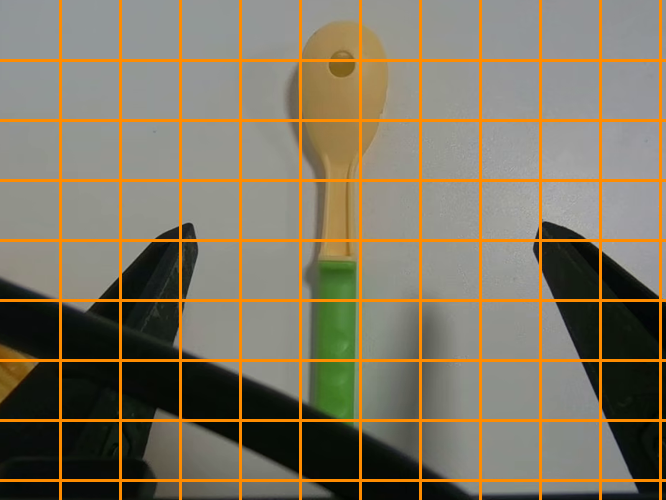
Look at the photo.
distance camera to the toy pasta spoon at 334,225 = 18.3 cm
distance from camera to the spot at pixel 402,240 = 18.8 cm
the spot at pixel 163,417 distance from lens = 18.2 cm
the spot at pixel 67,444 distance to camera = 6.1 cm
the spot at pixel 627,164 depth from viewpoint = 18.7 cm
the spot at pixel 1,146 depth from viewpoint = 21.1 cm
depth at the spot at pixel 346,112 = 18.3 cm
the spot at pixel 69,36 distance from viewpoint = 22.0 cm
